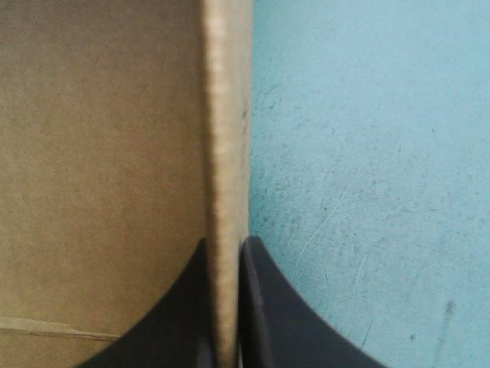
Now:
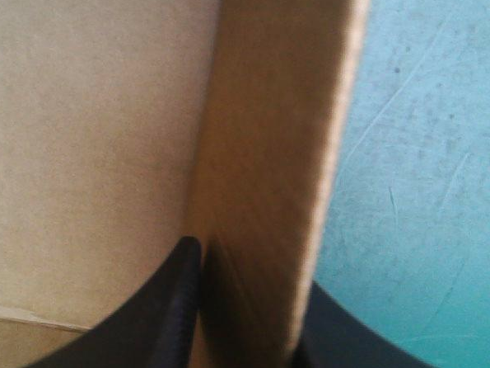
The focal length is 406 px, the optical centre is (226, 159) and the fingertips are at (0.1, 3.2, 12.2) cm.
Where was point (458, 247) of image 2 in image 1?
[367, 312]
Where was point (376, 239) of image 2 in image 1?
[319, 302]
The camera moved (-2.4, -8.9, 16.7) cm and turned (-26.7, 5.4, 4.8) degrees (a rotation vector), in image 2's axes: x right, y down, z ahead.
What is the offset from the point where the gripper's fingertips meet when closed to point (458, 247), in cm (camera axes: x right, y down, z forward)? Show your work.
In image 1: (367, 312)
Lens distortion: small
Corrected for the turn = (367, 312) rotated by (26.7, -5.4, -4.8) degrees = (322, 105)
Disparity in y = 105 − 247 = -142 px
Pixels from centre = 105 − 159 = -54 px
Depth = (focal length × move down − pixels from centre × move ahead) ÷ disparity = (406 × (-8.9) − (-54) × 16.7) ÷ (-142) = (-3613.4 − (-901.8)) ÷ (-142) = -2711.6 ÷ (-142) = 19.1 cm
Right of the camera = (x − centre x) × depth ÷ focal length = (458 − 226) × 19.1 ÷ 406 = 10.9 cm
Down from the camera = (y − centre y) × depth ÷ focal length = (247 − 159) × 19.1 ÷ 406 = 4.1 cm
From the fingertips = (right, down, depth) − fingertips = (10.9, 4.1, 19.1) − (0.1, 3.2, 12.2) = (10.8, 0.9, 6.9) cm
Between the fingers? no
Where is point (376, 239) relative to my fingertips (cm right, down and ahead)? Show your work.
In image 1: (319, 302)
Lens distortion: small
Corrected for the turn = (319, 302) rotated by (26.7, -5.4, -4.8) degrees = (279, 100)
Disparity in y = 100 − 239 = -139 px
Pixels from centre = 100 − 159 = -59 px
Depth = (focal length × move down − pixels from centre × move ahead) ÷ disparity = (406 × (-8.9) − (-59) × 16.7) ÷ (-139) = (-3613.4 − (-985.3)) ÷ (-139) = -2628.1 ÷ (-139) = 18.9 cm
Right of the camera = (x − centre x) × depth ÷ focal length = (376 − 226) × 18.9 ÷ 406 = 7.0 cm
Down from the camera = (y − centre y) × depth ÷ focal length = (239 − 159) × 18.9 ÷ 406 = 3.7 cm
From the fingertips = (right, down, depth) − fingertips = (7.0, 3.7, 18.9) − (0.1, 3.2, 12.2) = (6.9, 0.5, 6.7) cm
Between the fingers? no
